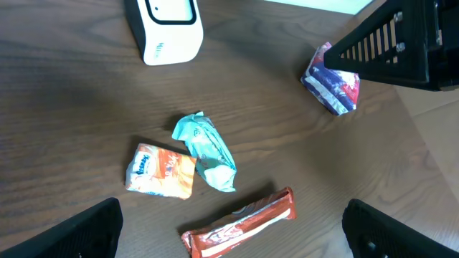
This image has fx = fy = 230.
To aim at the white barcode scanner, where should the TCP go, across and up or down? Left 91 mm, up 67 mm
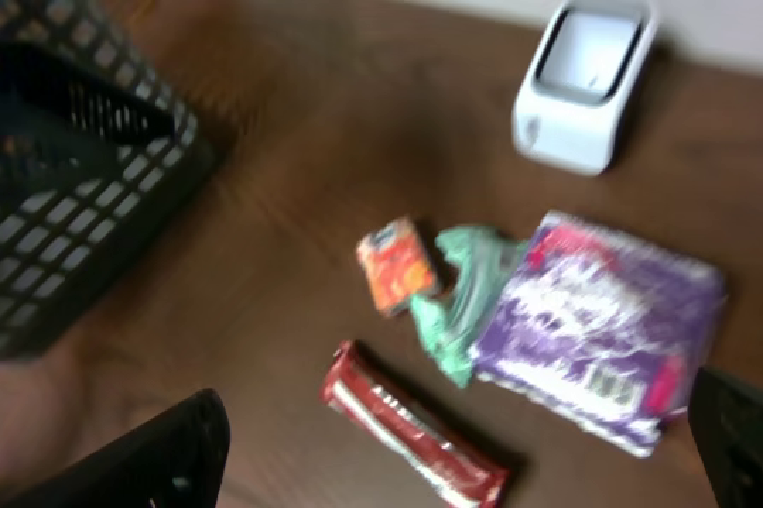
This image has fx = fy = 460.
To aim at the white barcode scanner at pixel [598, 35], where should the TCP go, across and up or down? Right 122 mm, up 78 mm
